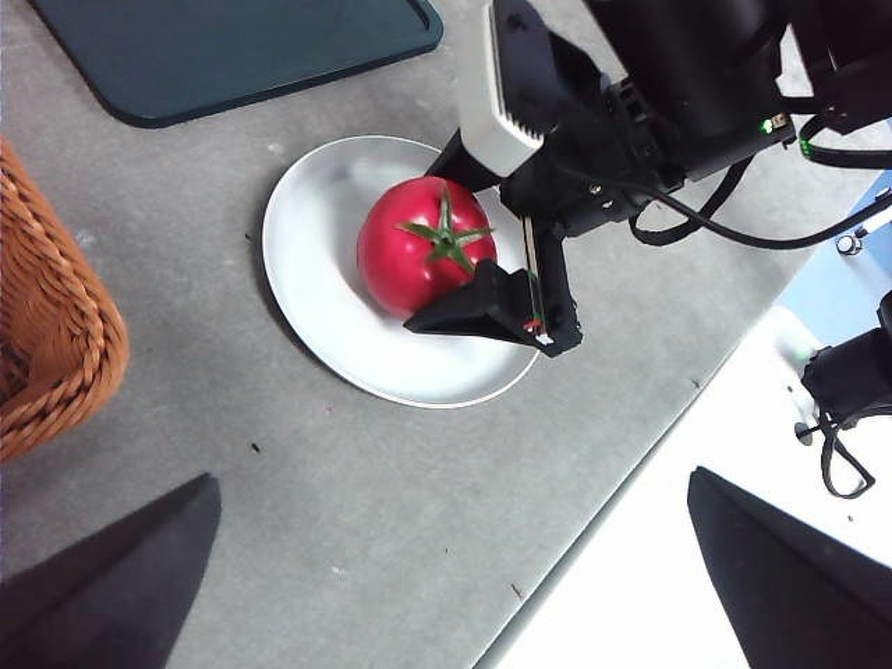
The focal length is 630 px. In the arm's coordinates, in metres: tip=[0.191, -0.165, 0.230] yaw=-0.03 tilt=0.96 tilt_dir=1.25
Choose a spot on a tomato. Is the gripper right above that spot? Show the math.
Tomato: at (425, 236)
Going straight down, the gripper lands at: (286, 624)
Gap right in the picture ~ 0.037 m
Gap up in the picture ~ 0.181 m
Picture right, in the arm's axes = (cos(yaw), sin(yaw)) = (cos(-0.03), sin(-0.03)) = (1.000, -0.030)
Picture up, in the arm's axes = (-sin(yaw), cos(yaw)) = (0.030, 1.000)
Move = gap right * picture right + gap up * picture up = 0.037 * (1.000, -0.030) + 0.181 * (0.030, 1.000) = (0.042, 0.180) m
Goal = tip + move = (0.191, -0.165) + (0.042, 0.180) = (0.233, 0.015) m
Length of the move = sqrt(0.042**2 + 0.180**2) = 0.185 m
Lined up (within 0.02 m)? 0.185 >= 0.02, so no
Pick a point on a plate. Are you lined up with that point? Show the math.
Plate: at (324, 198)
Going straight down, the gripper lands at: (286, 624)
Gap right in the picture ~ -0.012 m (measured in the arm's xy plane; from this camera angle, the point appears right of the landing spot)
Gap up in the picture ~ 0.238 m
Picture right, in the arm's axes = (cos(yaw), sin(yaw)) = (cos(-0.03), sin(-0.03)) = (1.000, -0.030)
Picture up, in the arm's axes = (-sin(yaw), cos(yaw)) = (0.030, 1.000)
Move = gap right * picture right + gap up * picture up = -0.012 * (1.000, -0.030) + 0.238 * (0.030, 1.000) = (-0.005, 0.238) m
Goal = tip + move = (0.191, -0.165) + (-0.005, 0.238) = (0.186, 0.073) m
Length of the move = sqrt((-0.005)**2 + 0.238**2) = 0.238 m
Lined up (within 0.02 m)? 0.238 >= 0.02, so no
